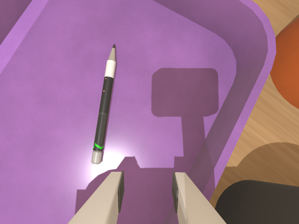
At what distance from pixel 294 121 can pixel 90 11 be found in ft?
0.658

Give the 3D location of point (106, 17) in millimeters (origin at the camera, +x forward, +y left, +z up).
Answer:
(170, 37, 83)

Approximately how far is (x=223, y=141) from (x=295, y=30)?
10.6 centimetres

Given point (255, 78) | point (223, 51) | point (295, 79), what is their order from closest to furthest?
point (255, 78)
point (295, 79)
point (223, 51)

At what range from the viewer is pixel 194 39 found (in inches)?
6.72

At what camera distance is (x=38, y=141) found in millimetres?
154

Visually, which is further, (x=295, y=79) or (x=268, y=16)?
(x=268, y=16)

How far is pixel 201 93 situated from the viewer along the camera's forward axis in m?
0.165

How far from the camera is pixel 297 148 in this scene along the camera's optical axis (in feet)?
0.542

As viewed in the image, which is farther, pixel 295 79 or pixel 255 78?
pixel 295 79

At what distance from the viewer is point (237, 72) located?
166 millimetres

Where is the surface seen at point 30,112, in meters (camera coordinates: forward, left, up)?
(0.156, 0.095, -0.001)

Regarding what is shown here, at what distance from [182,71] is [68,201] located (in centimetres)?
13.8

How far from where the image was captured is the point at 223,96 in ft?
0.542

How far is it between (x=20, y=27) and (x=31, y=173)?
0.397 ft

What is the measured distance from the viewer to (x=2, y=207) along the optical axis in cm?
14.6

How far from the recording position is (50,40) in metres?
0.165

